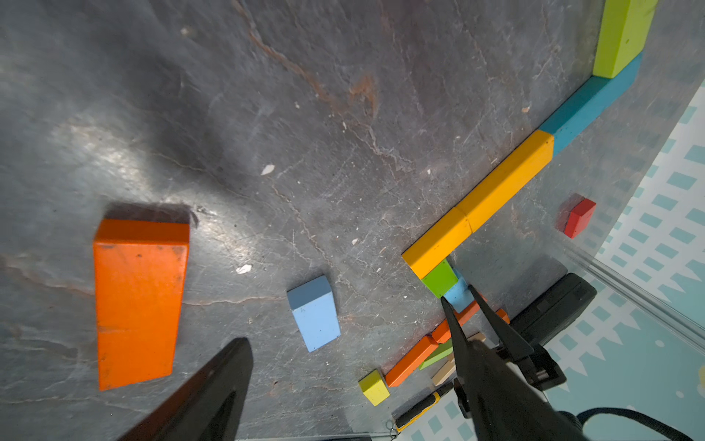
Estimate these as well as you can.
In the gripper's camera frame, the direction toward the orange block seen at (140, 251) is up.
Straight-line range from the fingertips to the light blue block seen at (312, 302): 7.3 cm.
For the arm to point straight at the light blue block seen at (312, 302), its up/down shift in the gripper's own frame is 3.4 cm down.
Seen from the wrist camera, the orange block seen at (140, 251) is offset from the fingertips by 8.4 cm to the left.
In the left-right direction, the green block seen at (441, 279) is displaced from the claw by 8.4 cm to the right.
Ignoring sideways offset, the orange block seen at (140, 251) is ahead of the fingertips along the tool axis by 1.7 cm.
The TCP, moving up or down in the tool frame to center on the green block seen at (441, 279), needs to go 7.3 cm down.
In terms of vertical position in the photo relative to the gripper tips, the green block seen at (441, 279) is further up.
